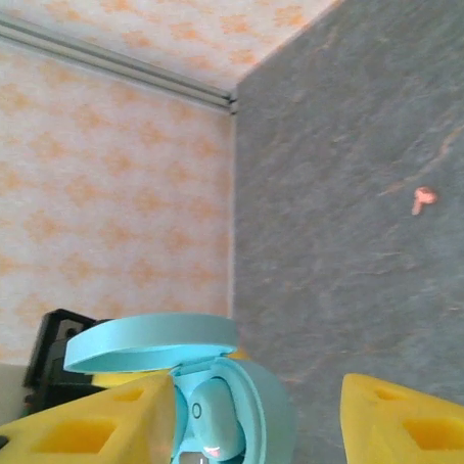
Prompt: If the photo were rotated a quarter turn clockwise, would the lid end up nearer the bottom or top?
Response: top

Prompt: Going by the picture, should the lid be shifted left or right to make it more off-centre?
Response: left

